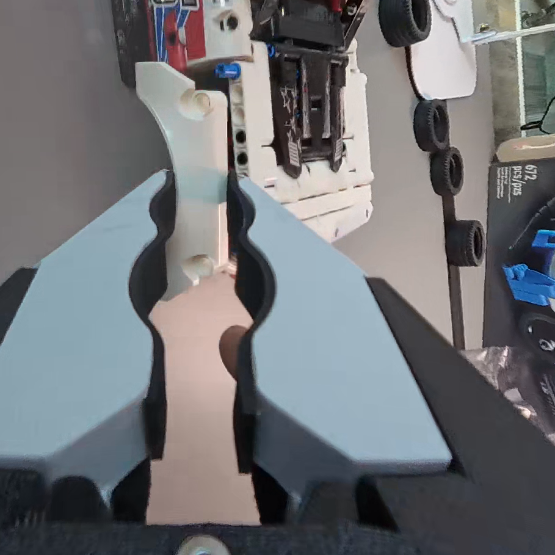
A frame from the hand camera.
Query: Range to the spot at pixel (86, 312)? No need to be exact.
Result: 3 inches
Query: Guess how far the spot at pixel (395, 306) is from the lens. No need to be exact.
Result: 4 inches
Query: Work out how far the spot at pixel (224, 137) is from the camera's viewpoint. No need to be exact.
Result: 5 inches
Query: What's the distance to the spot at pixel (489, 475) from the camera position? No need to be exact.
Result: 3 inches
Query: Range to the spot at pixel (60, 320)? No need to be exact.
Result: 3 inches
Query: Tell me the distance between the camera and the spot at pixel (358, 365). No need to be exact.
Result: 3 inches
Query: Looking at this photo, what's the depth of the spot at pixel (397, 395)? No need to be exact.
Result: 3 inches
